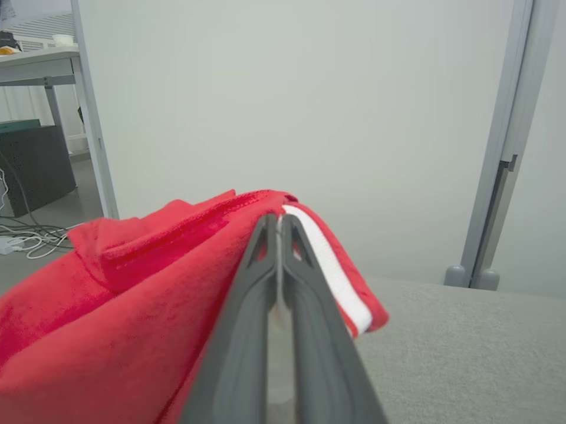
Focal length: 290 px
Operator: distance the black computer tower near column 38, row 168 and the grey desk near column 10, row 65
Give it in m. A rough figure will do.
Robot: Approximately 0.94m.
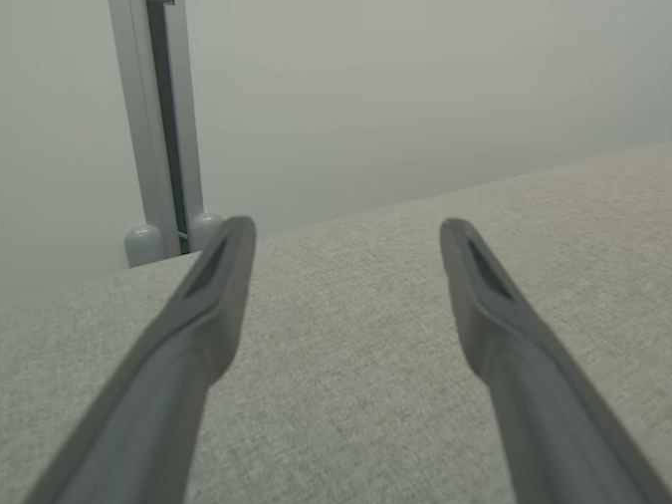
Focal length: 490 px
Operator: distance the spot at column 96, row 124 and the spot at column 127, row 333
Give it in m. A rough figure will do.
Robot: Approximately 0.33m.
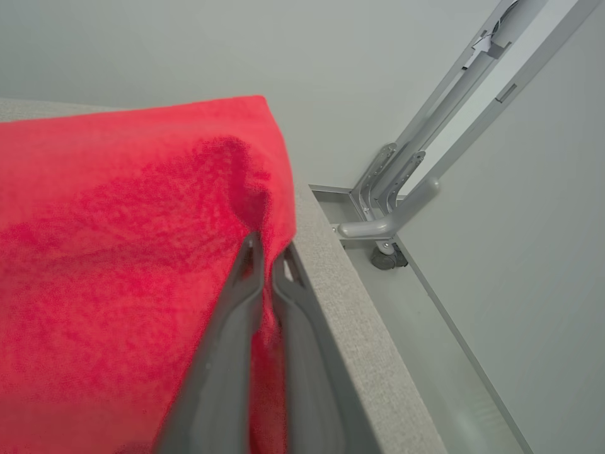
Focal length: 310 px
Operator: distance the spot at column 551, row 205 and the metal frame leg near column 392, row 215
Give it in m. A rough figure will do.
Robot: Approximately 0.30m.
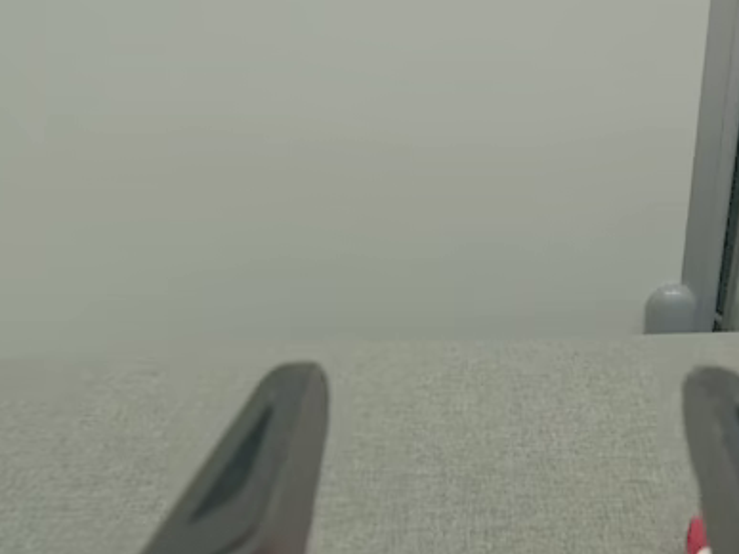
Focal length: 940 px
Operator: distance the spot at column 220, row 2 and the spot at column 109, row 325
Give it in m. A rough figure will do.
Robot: Approximately 0.28m.
